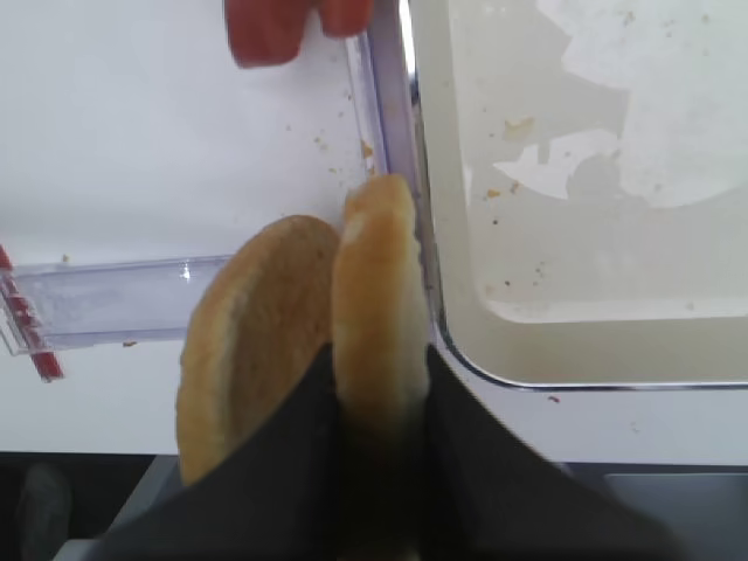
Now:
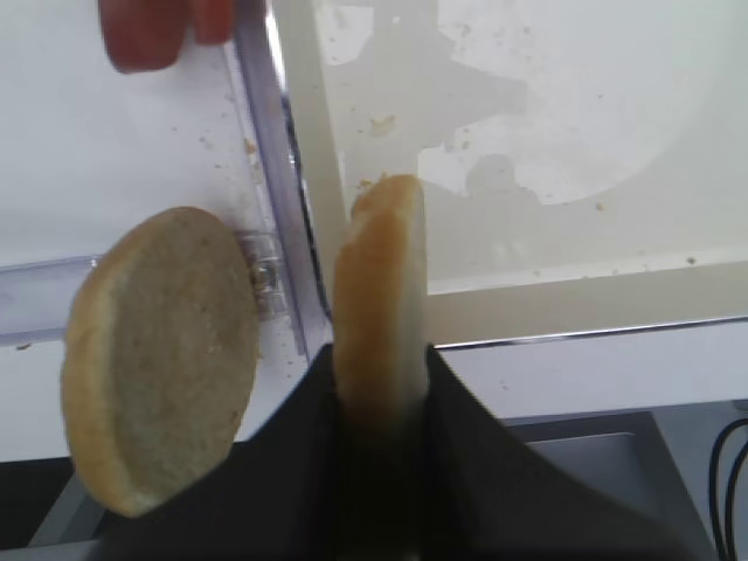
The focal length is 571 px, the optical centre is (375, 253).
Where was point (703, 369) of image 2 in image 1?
out of view
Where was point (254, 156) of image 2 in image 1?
[370, 159]
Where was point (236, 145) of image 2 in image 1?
[353, 147]
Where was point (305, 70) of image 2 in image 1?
[436, 66]
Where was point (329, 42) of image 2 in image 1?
[465, 34]
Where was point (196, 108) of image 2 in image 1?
[313, 106]
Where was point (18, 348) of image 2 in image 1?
[124, 345]
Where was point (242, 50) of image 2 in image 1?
[371, 44]
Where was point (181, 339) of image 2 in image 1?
[295, 361]
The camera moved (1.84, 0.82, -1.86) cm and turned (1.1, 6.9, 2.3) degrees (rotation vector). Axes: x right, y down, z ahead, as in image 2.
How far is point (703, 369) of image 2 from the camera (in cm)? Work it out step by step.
Same point in image 1: out of view, so can't triangulate
Depth by eye ≈ 24.5 cm
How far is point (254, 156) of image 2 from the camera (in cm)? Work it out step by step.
Same point in image 1: (370, 159)
Lens distortion: small
Without the rotation = (370, 159) rotated by (-1.1, -6.9, -2.3) degrees = (297, 171)
Shift in x = 297 − 254 = 43 px
Pixels from centre = 297 − 375 = -78 px
Depth = (focal length × move right − pixels from centre × move ahead) ÷ shift = (571 × 1.84 − (-78) × (-1.86)) ÷ 43 = (1050.64 − 145.08) ÷ 43 = 905.56 ÷ 43 = 21.1 cm
